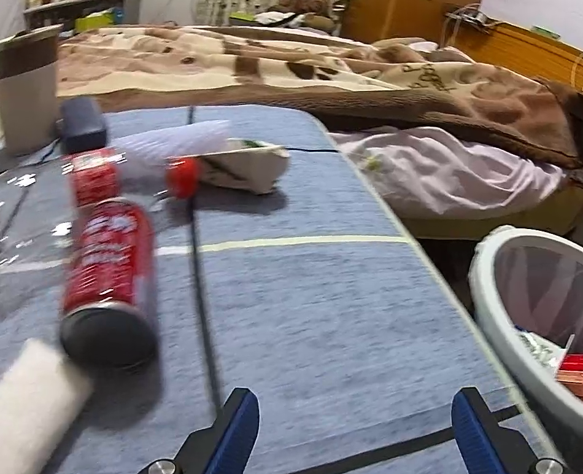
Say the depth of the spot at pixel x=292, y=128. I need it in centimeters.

Somewhere near 43.8 cm.

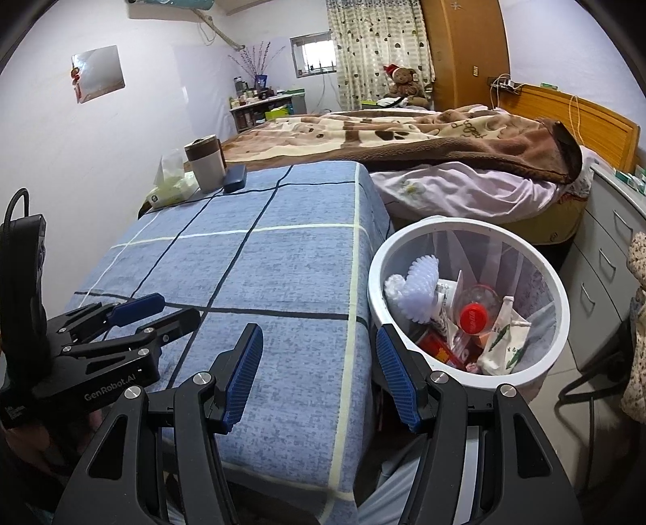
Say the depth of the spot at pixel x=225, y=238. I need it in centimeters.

Somewhere near 37.0 cm.

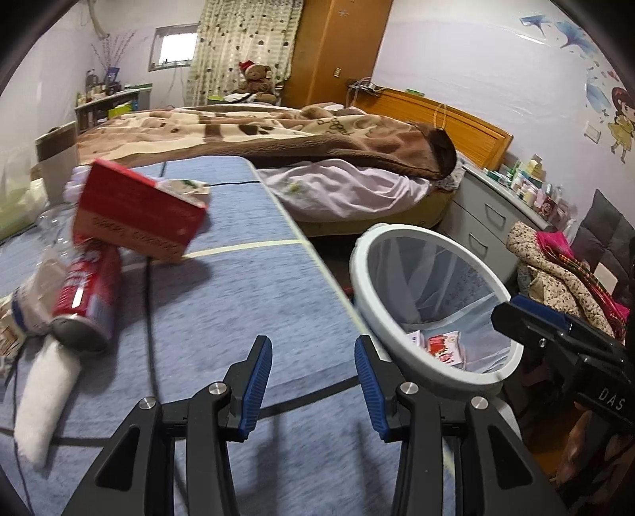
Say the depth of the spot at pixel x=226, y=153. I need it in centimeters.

Somewhere near 47.0 cm.

